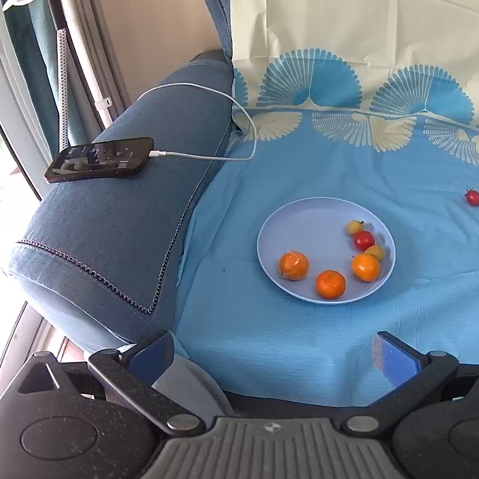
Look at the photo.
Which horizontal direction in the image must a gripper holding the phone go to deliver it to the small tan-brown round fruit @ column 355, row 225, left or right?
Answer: right
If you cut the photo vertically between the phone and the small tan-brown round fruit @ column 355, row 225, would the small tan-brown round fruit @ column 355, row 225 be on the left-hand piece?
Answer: no
